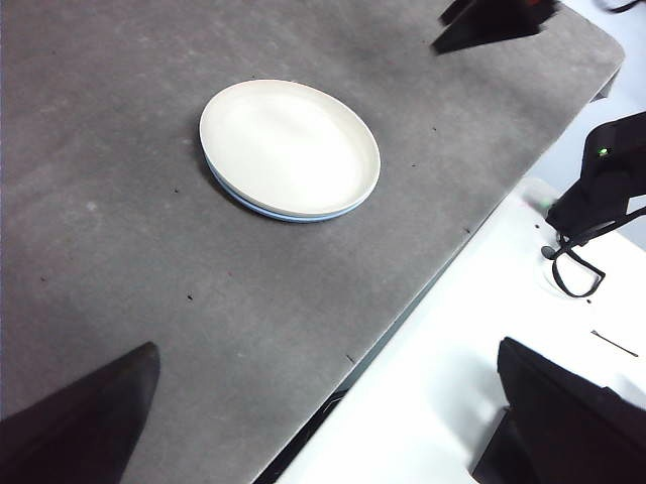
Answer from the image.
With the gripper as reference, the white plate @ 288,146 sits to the left.
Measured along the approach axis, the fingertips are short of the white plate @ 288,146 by 0.434 m.
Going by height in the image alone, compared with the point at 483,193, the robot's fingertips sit lower.
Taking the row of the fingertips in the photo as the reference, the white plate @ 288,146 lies above it.
